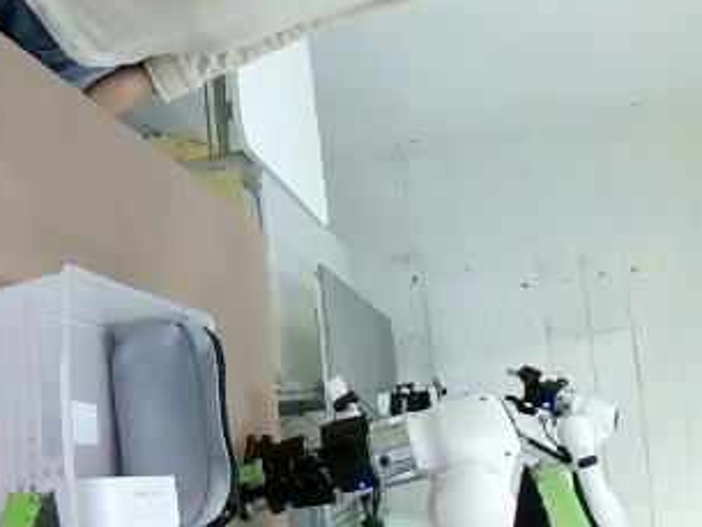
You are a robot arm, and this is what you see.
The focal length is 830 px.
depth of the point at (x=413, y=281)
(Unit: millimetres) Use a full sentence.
The camera is separated from the point at (x=413, y=281) by 3630 millimetres.
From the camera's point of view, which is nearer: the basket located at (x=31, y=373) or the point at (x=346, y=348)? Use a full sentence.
Out of the basket located at (x=31, y=373) and the point at (x=346, y=348), closest to the camera is the basket located at (x=31, y=373).
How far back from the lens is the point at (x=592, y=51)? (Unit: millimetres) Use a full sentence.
Along the camera's viewing axis, the point at (x=592, y=51) is 3129 millimetres out.
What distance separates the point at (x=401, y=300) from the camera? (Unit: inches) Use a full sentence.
Relative to the camera, the point at (x=401, y=300) sits at a depth of 143 inches.
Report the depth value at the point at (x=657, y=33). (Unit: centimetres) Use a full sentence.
From the viewpoint of this photo, the point at (x=657, y=33) is 301 centimetres away.
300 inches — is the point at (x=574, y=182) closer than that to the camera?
Yep
